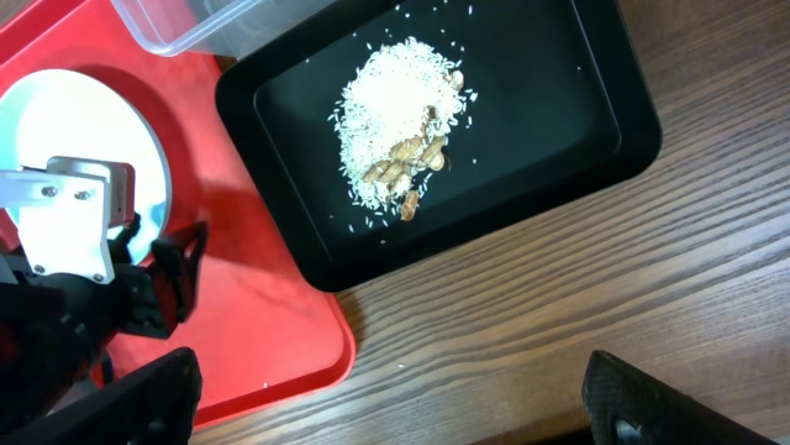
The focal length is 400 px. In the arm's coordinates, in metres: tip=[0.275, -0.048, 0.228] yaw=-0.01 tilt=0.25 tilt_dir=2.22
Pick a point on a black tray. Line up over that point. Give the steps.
Black tray: pixel (561, 137)
Spot straight below the gripper: (437, 199)
Offset right in the image ~ 0.088 m
Offset up in the image ~ 0.049 m
Image right, in the arm's axes = (cos(yaw), sin(yaw)) = (cos(-0.01), sin(-0.01)) = (1.000, -0.010)
Image up, in the arm's axes = (-sin(yaw), cos(yaw)) = (0.010, 1.000)
Move = offset right * image right + offset up * image up = 0.088 * (1.000, -0.010) + 0.049 * (0.010, 1.000) = (0.088, 0.048) m
Target = tip + move = (0.275, -0.048) + (0.088, 0.048) = (0.363, 0.000) m
Length of the move = sqrt(0.088**2 + 0.048**2) = 0.100 m
Lined up before the move (within 0.02 m)? 0.100 >= 0.02, so no
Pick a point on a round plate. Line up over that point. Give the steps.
Round plate: pixel (67, 118)
Spot straight below the gripper: (437, 199)
Offset right in the image ~ -0.338 m
Offset up in the image ~ 0.063 m
Image right, in the arm's axes = (cos(yaw), sin(yaw)) = (cos(-0.01), sin(-0.01)) = (1.000, -0.010)
Image up, in the arm's axes = (-sin(yaw), cos(yaw)) = (0.010, 1.000)
Move = offset right * image right + offset up * image up = -0.338 * (1.000, -0.010) + 0.063 * (0.010, 1.000) = (-0.337, 0.066) m
Target = tip + move = (0.275, -0.048) + (-0.337, 0.066) = (-0.062, 0.018) m
Length of the move = sqrt((-0.337)**2 + 0.066**2) = 0.343 m
Lined up before the move (within 0.02 m)? 0.343 >= 0.02, so no
